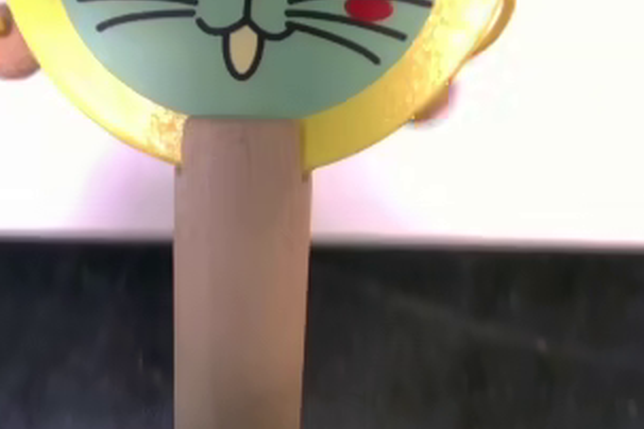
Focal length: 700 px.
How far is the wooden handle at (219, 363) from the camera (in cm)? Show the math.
Physical size ≈ 1.5 cm
Edge pixels: (175, 362), (302, 366)
Size in the image = √((302 - 175)² + (366 - 362)²) = 127 px
Depth = focal length · physical size / size in the image = 700 · 1.5 / 127 = 8.3 cm
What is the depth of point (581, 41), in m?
0.19
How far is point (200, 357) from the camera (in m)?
0.08
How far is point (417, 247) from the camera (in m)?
0.19
